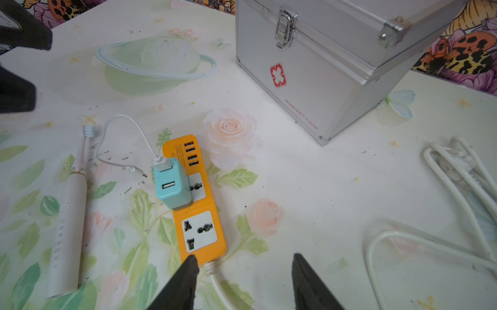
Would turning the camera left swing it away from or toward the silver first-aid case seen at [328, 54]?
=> away from
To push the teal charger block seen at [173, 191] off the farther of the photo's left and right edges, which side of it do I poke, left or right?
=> left
